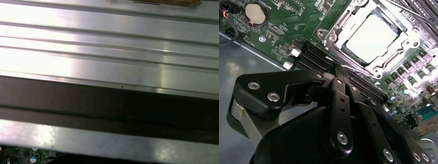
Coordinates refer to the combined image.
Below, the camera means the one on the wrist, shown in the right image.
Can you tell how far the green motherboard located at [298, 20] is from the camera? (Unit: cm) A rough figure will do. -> Roughly 15 centimetres.
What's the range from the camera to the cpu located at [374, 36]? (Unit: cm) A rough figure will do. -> The camera is 14 centimetres from the cpu located at [374, 36].
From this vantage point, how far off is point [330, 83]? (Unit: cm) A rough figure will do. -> Around 12 centimetres.
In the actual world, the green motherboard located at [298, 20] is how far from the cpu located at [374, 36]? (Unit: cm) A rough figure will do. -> Roughly 8 centimetres.
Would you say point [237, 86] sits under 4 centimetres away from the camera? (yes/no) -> no
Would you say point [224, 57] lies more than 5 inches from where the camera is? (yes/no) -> yes
